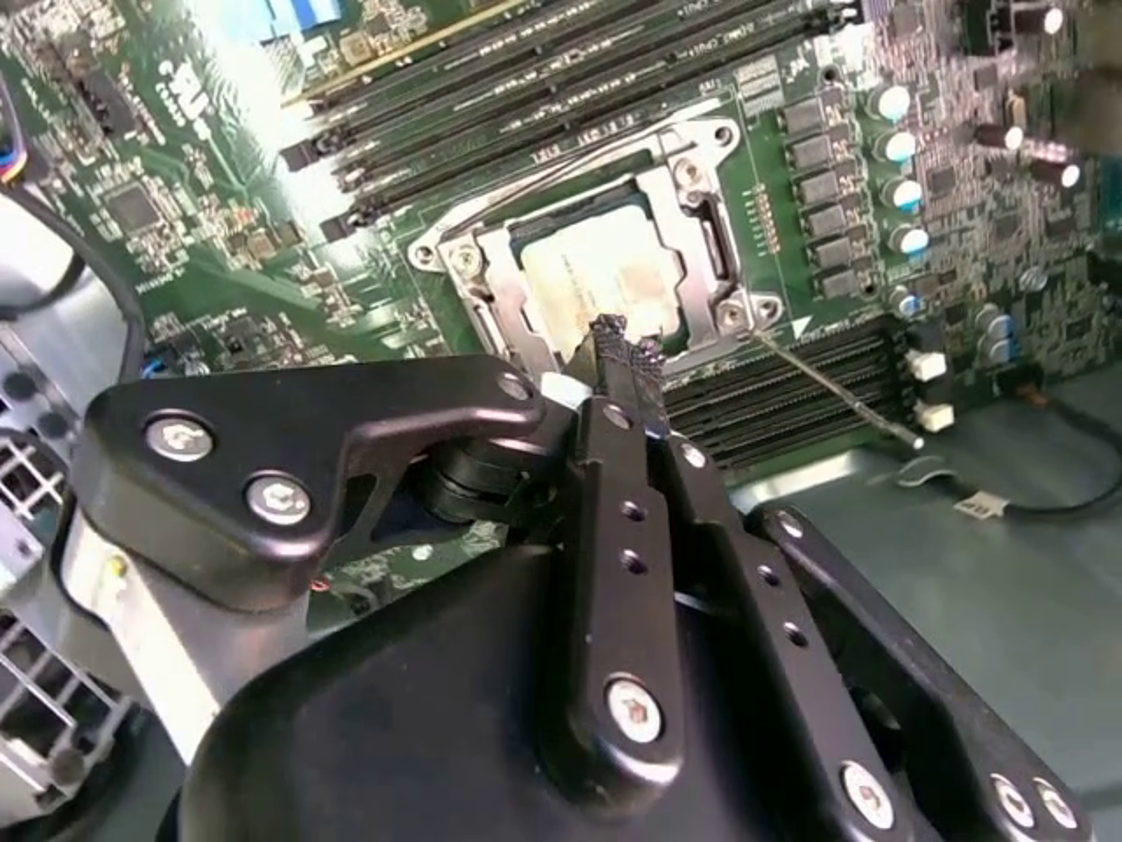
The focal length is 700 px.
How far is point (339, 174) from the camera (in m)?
0.196
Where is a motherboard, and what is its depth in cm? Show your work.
Pixel: (325, 183)
Opposite edges: (92, 241), (1100, 241)
Size in the image = 1100 - 92 = 1008 px
Physical size ≈ 30.9 cm
Distance = focal length * physical size / size in the image = 700 * 30.9 / 1008 = 21.5 cm
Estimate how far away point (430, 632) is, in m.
0.069
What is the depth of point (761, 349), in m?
0.229
